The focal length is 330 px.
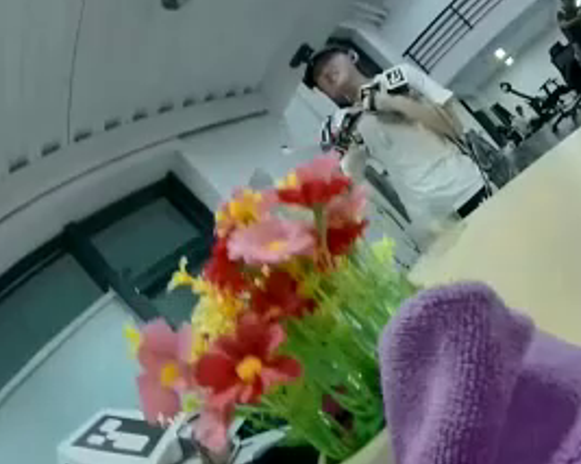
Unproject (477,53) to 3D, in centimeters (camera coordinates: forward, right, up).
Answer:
(604.4, 334.9, 392.2)

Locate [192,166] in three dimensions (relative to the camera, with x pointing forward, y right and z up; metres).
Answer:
(2.901, -0.780, 0.522)

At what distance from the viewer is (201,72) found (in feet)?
9.664

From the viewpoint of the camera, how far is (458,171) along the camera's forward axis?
1.110 metres

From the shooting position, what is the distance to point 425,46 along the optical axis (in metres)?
6.636

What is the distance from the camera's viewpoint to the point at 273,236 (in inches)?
5.08

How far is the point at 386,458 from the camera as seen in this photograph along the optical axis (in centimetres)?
11.4

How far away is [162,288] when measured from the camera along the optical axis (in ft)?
8.401

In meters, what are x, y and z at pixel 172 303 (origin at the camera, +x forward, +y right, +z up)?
(2.517, -0.861, -0.473)

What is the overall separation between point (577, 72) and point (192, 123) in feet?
16.362

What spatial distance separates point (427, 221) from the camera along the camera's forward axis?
2.636 feet

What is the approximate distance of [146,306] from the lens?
7.652 feet

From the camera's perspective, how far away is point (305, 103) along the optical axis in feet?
13.916
